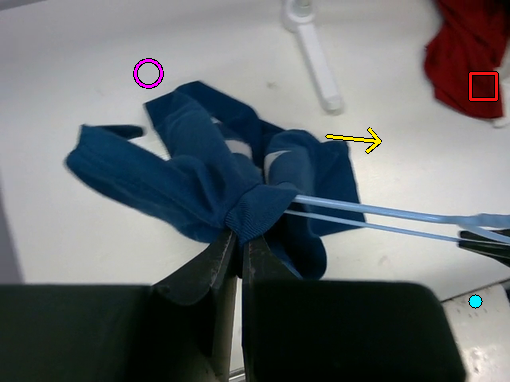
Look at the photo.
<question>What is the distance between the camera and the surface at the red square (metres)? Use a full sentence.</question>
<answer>The image puts the surface at the red square at a depth of 0.540 metres.</answer>
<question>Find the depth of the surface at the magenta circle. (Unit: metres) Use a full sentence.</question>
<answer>As far as I can tell, the surface at the magenta circle is 0.542 metres from the camera.</answer>
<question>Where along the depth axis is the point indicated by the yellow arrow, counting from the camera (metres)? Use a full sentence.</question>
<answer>The point indicated by the yellow arrow appears at a camera distance of 0.544 metres.</answer>
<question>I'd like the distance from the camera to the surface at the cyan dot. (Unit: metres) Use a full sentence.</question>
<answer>The surface at the cyan dot has a depth from the camera of 0.520 metres.</answer>
